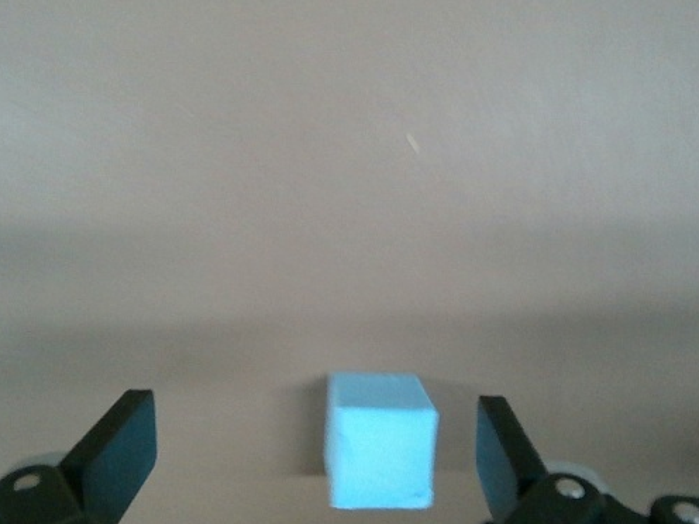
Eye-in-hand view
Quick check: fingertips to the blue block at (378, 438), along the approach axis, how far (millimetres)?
140
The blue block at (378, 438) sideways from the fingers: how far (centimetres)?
right: 2.6
